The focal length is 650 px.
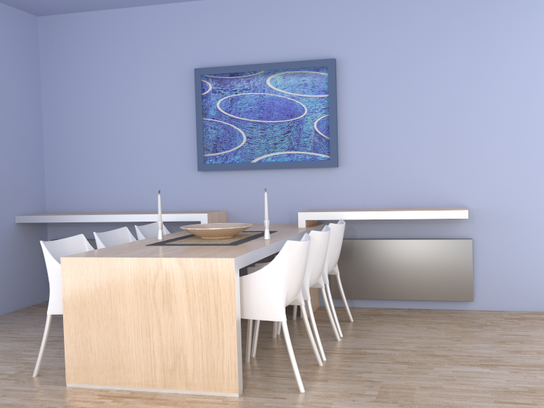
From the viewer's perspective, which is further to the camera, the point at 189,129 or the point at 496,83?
the point at 189,129

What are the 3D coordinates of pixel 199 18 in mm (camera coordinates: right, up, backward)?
(-640, 1636, -5778)

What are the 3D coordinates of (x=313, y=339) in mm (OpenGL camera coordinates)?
(244, -800, -3836)

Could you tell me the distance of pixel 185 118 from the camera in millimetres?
5861

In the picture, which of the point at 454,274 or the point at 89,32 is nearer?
the point at 454,274

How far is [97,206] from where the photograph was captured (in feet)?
20.2

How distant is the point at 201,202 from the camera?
5.86m

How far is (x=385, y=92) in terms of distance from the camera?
537 cm

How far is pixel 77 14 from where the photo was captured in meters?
6.11

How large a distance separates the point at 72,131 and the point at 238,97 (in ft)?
5.54

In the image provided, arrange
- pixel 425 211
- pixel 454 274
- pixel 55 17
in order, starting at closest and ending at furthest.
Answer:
pixel 425 211, pixel 454 274, pixel 55 17

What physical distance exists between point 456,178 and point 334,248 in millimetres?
1326

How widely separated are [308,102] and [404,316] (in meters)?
1.93

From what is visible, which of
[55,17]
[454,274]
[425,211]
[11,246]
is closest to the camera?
[425,211]

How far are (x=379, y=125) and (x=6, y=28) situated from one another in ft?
11.0

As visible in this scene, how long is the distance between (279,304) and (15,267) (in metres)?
3.35

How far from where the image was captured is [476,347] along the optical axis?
4.13 metres

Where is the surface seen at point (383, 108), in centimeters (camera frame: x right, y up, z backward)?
(93, 79, -538)

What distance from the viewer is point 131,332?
349cm

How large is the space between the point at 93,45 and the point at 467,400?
4.59 m

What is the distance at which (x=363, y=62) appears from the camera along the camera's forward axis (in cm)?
540

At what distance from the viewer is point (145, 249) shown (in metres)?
3.87

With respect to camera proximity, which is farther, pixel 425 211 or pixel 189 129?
pixel 189 129
